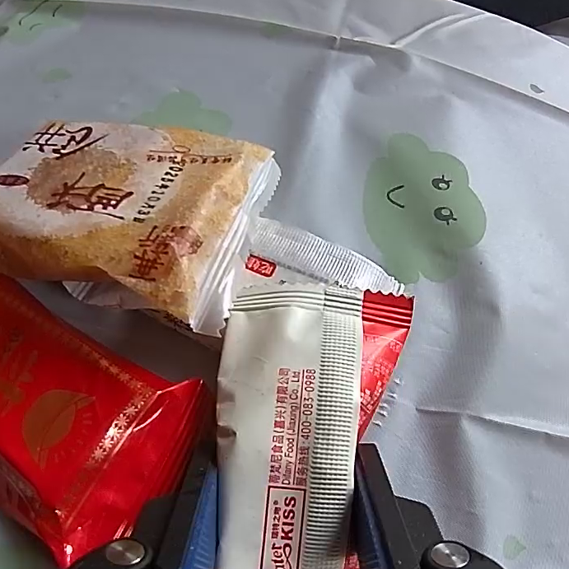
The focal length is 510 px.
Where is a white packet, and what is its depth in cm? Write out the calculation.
Pixel: (289, 368)
Edges: (218, 448), (353, 455)
Span in the image = sqrt((353 - 218)**2 + (455 - 448)**2) = 135 px
Actual span ~ 2.9 cm
Depth = focal length * actual span / span in the image = 510 * 2.9 / 135 = 11.0 cm
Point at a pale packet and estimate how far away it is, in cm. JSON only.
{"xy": [147, 212], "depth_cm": 11.8}
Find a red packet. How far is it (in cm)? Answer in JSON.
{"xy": [70, 435], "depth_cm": 10.9}
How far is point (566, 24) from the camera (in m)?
0.558
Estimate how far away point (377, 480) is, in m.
0.100
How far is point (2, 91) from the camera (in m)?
0.182
